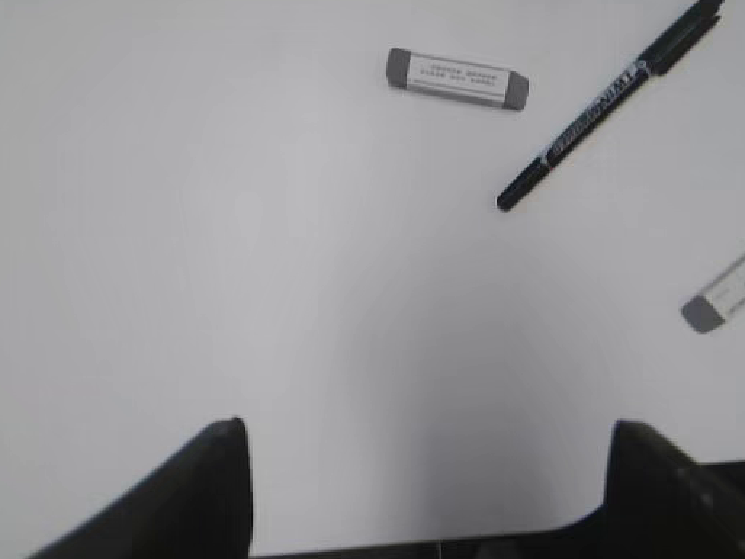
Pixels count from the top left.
Hand frame: the eraser at pixel <484, 84>'s up/down offset from the tool axis? 4.3 cm up
Give the straight-line distance between the pen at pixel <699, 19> and the tool tip. roughly 28.6 cm
12 cm forward along the gripper axis — would that still leave it short of the eraser at pixel <484, 84>? (Y/N) Y
Would a move to the left bring the gripper in line with the eraser at pixel <484, 84>? (Y/N) N
